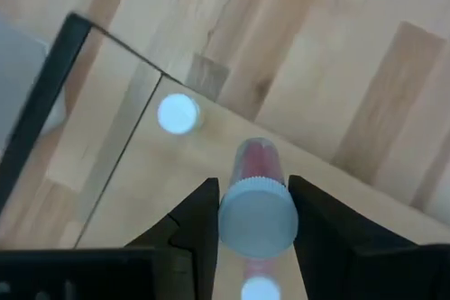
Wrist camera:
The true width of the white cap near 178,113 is 3 centimetres.
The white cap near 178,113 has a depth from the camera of 19 centimetres.
